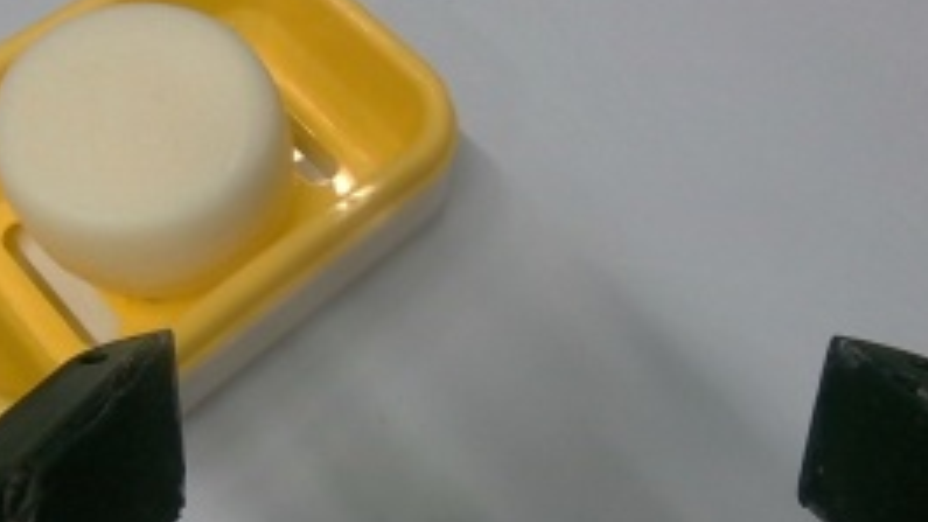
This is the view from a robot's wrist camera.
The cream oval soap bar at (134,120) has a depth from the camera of 16 cm.
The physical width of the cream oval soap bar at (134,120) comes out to 6 cm.
